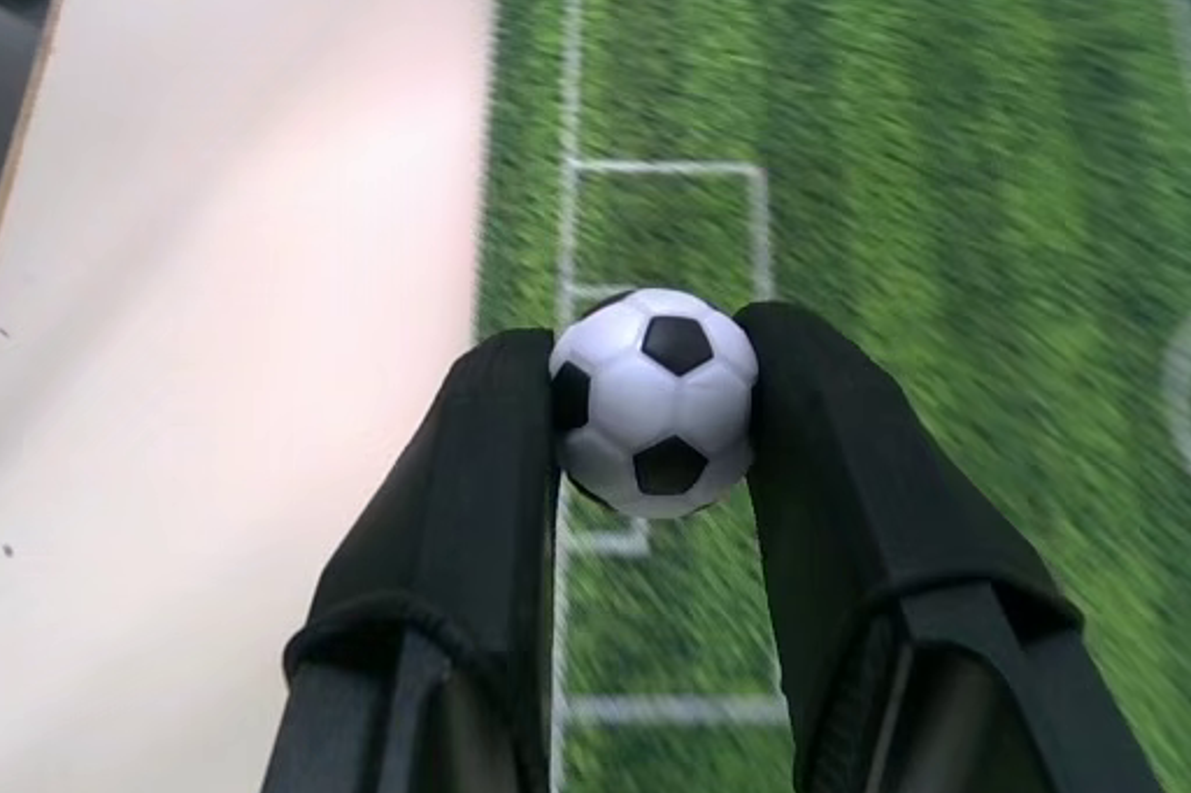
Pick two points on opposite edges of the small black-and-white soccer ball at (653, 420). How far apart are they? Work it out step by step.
True span ≈ 2.2 cm
Endpoints: (653, 289), (653, 517)
Span in pixels = 517 - 289 = 228 px
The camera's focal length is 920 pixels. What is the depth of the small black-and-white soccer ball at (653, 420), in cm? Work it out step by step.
Distance from the camera = focal length * true span / span in pixels = 920 * 2.2 / 228 = 8.9 cm
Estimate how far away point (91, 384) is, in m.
0.140
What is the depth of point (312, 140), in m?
0.155
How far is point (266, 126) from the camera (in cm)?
15.7
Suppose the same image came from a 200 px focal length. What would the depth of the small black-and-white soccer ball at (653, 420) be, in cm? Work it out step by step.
Distance from the camera = focal length * true span / span in pixels = 200 * 2.2 / 228 = 1.9 cm
